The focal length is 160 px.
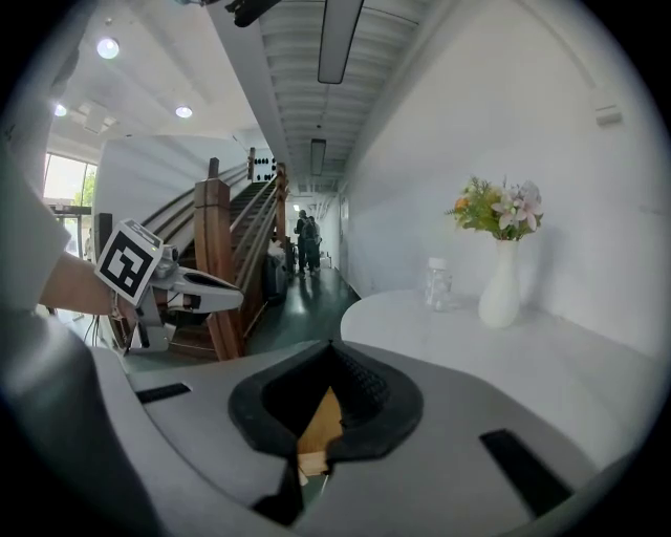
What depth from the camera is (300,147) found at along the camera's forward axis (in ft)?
8.030

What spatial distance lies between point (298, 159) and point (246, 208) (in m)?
2.298

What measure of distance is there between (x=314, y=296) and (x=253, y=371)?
266.1 centimetres

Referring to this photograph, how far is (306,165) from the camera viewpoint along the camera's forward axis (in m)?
3.159

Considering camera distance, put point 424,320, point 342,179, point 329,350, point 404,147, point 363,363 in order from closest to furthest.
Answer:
point 363,363
point 329,350
point 424,320
point 404,147
point 342,179

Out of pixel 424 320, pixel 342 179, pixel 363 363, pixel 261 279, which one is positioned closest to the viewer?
pixel 363 363

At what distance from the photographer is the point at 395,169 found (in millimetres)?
1193

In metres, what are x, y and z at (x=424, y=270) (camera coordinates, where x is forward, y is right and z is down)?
(0.933, 0.571, 0.033)

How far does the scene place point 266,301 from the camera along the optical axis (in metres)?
2.178

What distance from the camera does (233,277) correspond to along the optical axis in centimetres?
90.2

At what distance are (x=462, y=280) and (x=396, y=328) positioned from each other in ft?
1.824

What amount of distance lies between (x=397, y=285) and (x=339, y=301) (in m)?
1.298

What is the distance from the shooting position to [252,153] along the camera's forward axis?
4.141 metres

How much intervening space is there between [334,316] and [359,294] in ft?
2.053

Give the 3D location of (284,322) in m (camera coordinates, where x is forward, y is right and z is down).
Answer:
(1.828, -0.613, 0.706)

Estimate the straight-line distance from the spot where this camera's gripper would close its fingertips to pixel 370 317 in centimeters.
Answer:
31.5

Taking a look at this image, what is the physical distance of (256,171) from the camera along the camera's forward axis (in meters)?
4.652

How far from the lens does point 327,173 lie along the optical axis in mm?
3271

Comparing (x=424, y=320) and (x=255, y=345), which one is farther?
(x=255, y=345)

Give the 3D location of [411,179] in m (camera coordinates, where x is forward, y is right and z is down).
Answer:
(0.998, 0.553, -0.613)

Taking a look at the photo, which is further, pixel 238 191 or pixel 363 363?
pixel 238 191

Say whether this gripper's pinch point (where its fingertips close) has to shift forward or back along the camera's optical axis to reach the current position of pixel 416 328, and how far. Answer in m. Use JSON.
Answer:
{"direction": "forward", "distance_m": 0.220}

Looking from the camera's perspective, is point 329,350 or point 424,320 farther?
point 424,320

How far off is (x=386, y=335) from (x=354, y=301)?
212.7cm

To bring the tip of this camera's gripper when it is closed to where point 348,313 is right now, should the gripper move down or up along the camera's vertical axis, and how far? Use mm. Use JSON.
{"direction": "down", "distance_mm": 80}

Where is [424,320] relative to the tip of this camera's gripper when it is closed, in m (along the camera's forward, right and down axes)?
(0.248, 0.231, 0.086)

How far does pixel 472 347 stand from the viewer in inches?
9.17
